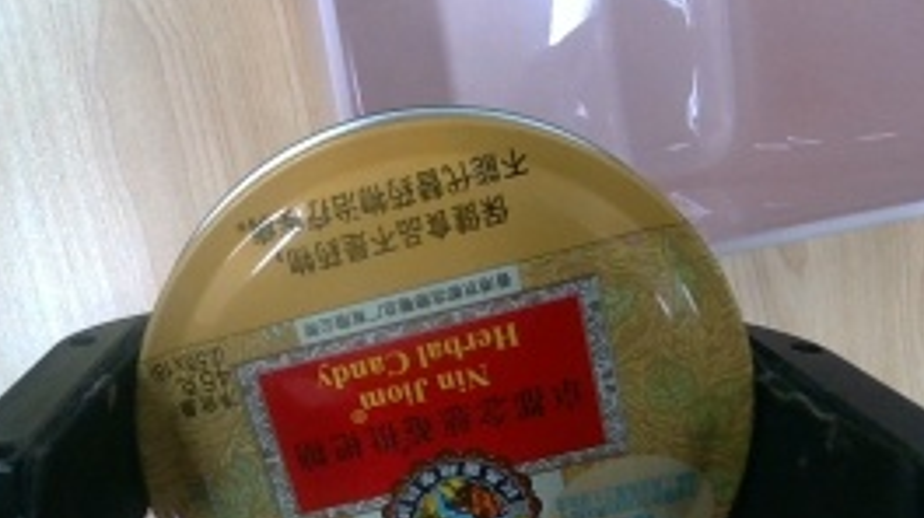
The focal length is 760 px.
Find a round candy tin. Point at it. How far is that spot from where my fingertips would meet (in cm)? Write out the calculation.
Where the fingertips would meet: pixel (412, 376), depth ≈ 11.2 cm
Round candy tin: pixel (442, 397), depth ≈ 8.1 cm
Ahead = object depth − fingertip depth = 8.1 − 11.2 = -3.1 cm
Right of the fingertips ≈ 0.1 cm
Down from the fingertips ≈ 0.0 cm
Distance = √(ahead² + right² + down²) = √((-3.1)² + 0.1² + 0.0²) = 3.1 cm
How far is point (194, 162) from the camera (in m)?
0.26
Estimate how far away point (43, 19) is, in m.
0.25
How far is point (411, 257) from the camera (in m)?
0.08
